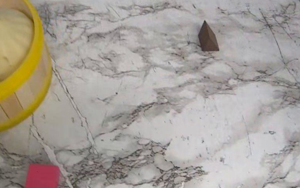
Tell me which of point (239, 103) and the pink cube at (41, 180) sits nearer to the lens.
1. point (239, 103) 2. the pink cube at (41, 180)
2. the pink cube at (41, 180)
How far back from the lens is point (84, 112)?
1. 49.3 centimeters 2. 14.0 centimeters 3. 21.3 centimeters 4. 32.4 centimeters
4. 32.4 centimeters
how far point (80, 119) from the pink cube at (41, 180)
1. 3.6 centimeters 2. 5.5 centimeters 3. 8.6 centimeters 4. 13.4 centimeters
3. 8.6 centimeters
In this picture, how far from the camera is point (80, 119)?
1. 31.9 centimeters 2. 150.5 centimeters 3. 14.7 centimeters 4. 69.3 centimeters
1. 31.9 centimeters
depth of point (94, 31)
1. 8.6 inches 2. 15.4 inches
2. 15.4 inches
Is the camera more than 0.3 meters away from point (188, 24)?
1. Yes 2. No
1. Yes
